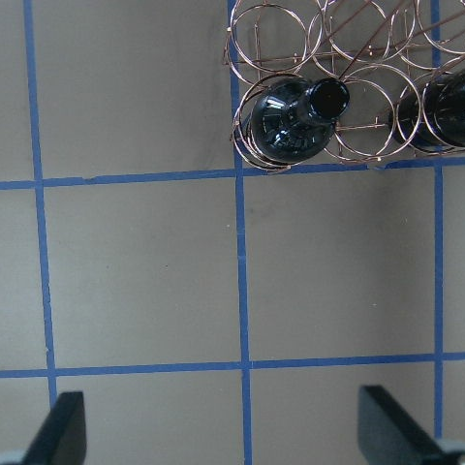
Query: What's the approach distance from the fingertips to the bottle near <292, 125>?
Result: About 20.2 centimeters.
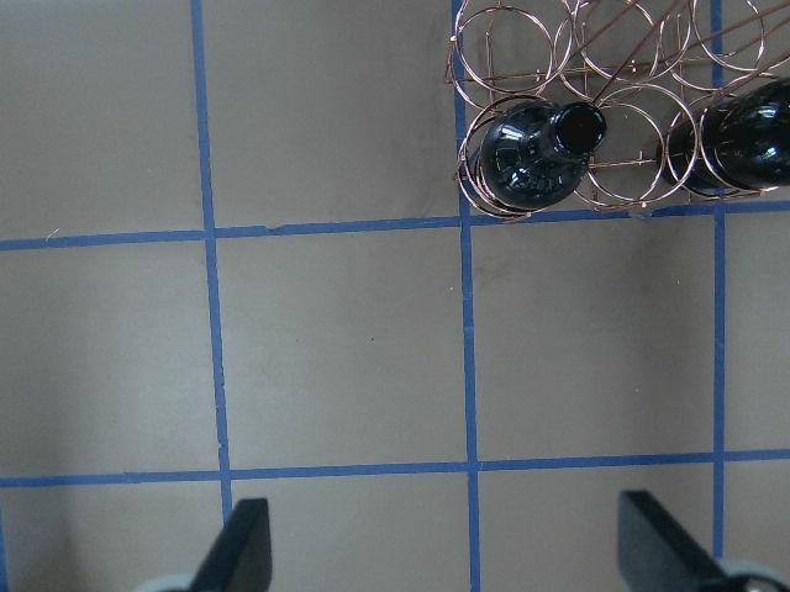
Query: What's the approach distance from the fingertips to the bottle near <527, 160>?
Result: About 20.4 centimeters.
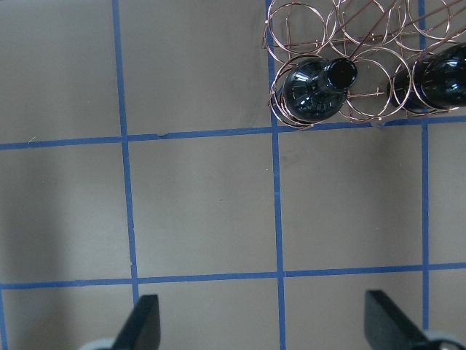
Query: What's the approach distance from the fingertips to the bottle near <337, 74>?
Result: About 13.8 centimeters.
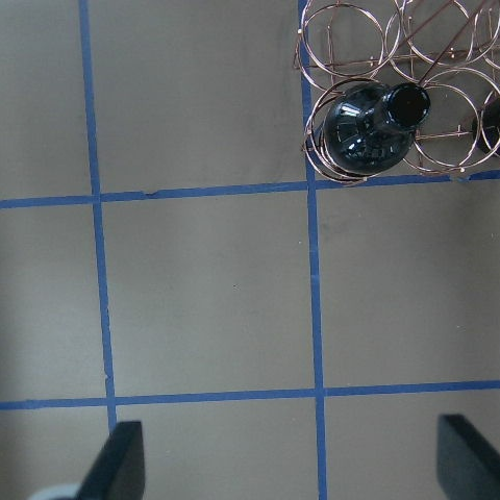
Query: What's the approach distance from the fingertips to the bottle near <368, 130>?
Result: About 19.9 centimeters.
